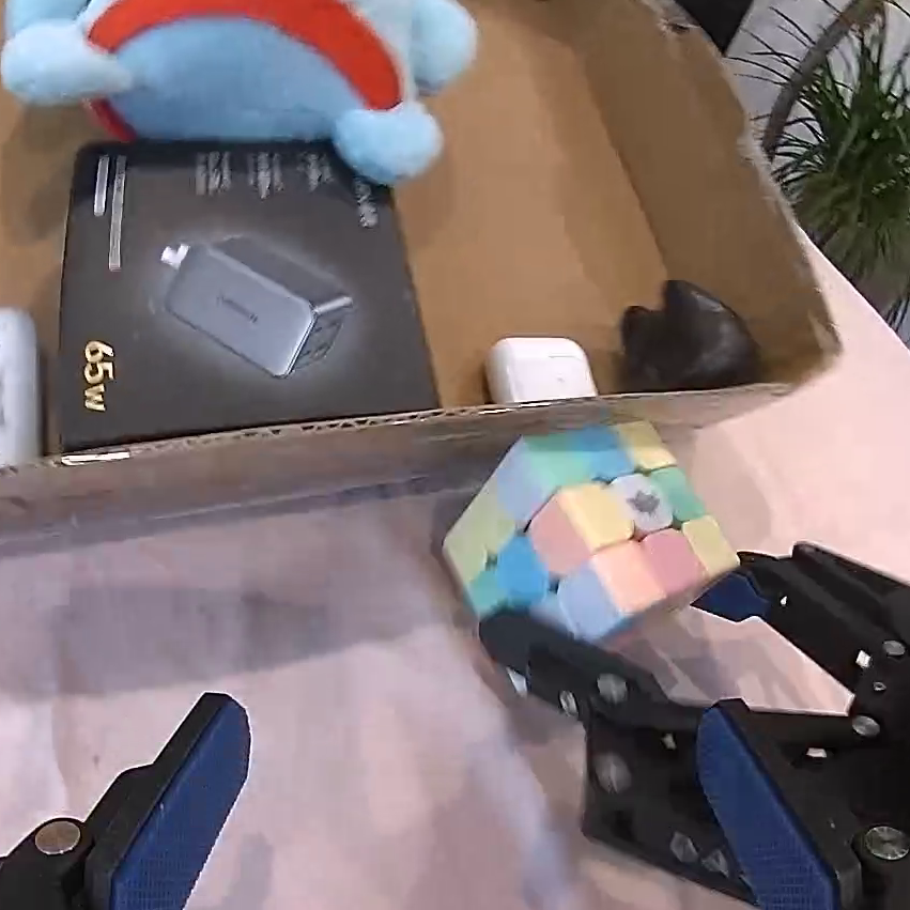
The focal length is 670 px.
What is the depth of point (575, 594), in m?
0.175
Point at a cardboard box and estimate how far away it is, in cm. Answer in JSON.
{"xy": [513, 222], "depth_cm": 28.2}
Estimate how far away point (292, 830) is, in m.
0.157
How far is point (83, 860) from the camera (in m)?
0.066
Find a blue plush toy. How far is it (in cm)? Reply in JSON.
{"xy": [234, 11], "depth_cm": 13.4}
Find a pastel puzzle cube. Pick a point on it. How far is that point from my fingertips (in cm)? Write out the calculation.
Where the fingertips would meet: pixel (465, 697), depth ≈ 13.1 cm
Pastel puzzle cube: pixel (590, 531), depth ≈ 17.4 cm
Ahead = object depth − fingertip depth = 17.4 − 13.1 = 4.3 cm
Right of the fingertips ≈ 3.3 cm
Down from the fingertips ≈ -3.3 cm
Distance = √(ahead² + right² + down²) = √(4.3² + 3.3² + (-3.3)²) = 6.3 cm
